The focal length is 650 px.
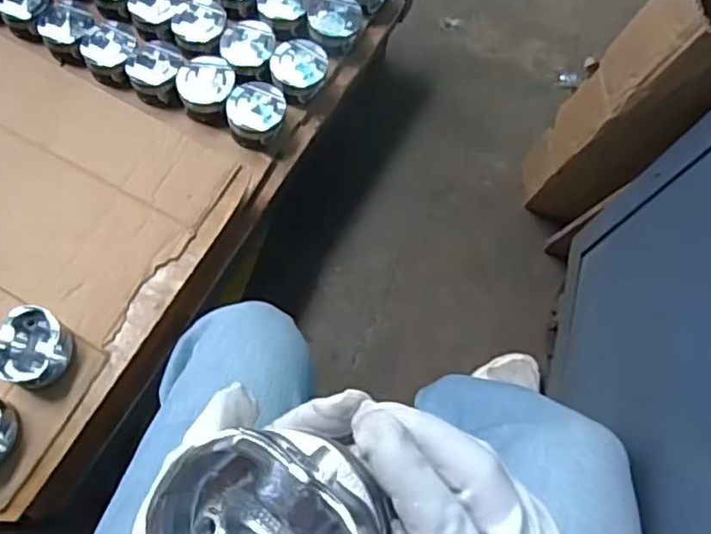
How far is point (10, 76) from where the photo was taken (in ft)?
2.92

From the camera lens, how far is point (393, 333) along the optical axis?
1077 mm

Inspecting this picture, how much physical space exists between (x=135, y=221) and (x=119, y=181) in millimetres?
66

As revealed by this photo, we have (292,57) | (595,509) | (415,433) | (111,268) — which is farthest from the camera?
(292,57)

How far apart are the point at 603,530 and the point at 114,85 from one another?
0.85 m

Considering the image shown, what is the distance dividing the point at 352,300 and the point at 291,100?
0.35 meters

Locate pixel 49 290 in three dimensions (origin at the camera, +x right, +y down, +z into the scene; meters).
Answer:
(-0.385, 0.030, 0.777)

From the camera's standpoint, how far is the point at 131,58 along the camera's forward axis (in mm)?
918

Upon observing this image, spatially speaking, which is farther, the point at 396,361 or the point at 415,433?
the point at 396,361

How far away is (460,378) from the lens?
0.90 m

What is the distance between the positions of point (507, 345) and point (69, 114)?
747mm

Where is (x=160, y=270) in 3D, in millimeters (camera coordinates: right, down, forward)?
(-247, 4, 796)

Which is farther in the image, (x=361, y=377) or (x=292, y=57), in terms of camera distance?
(x=361, y=377)

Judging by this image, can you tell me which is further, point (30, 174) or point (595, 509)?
point (30, 174)

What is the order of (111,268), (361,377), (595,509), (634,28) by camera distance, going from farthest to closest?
(361,377) → (111,268) → (634,28) → (595,509)

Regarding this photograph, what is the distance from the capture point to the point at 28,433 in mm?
725

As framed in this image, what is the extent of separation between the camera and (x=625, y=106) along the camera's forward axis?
734mm

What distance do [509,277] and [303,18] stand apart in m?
0.53

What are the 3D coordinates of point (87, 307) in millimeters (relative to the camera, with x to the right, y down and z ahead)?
(-333, 51, 774)

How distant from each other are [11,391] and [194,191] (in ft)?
1.08

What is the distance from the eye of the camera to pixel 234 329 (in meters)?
0.56

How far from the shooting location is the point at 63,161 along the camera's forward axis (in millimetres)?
847

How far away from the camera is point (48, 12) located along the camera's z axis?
3.150ft
